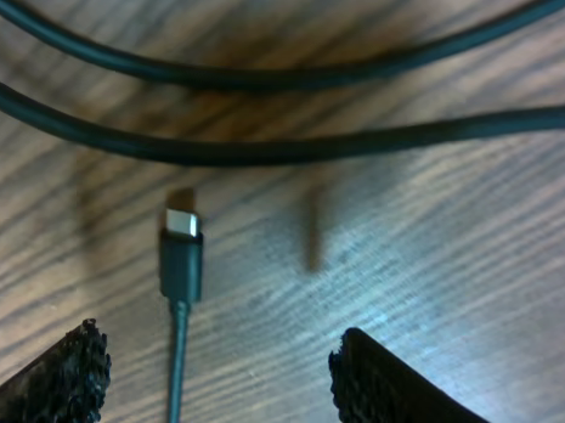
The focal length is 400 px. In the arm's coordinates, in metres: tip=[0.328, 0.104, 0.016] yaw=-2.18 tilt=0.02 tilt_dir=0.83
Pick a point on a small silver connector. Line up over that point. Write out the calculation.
Small silver connector: at (181, 221)
Going straight down, the gripper lands at: (229, 288)
Offset right in the picture ~ -0.013 m
Offset up in the picture ~ 0.022 m
Picture right, in the arm's axes = (cos(yaw), sin(yaw)) = (cos(-2.18), sin(-2.18)) = (-0.572, -0.820)
Picture up, in the arm's axes = (-sin(yaw), cos(yaw)) = (0.820, -0.572)
Move = offset right * picture right + offset up * picture up = -0.013 * (-0.572, -0.820) + 0.022 * (0.820, -0.572) = (0.025, -0.002) m
New position = tip + move = (0.328, 0.104) + (0.025, -0.002) = (0.353, 0.102) m
Distance to move = sqrt(0.025**2 + (-0.002)**2) = 0.025 m
Lined up already (within 0.02 m)? 0.025 >= 0.02, so no
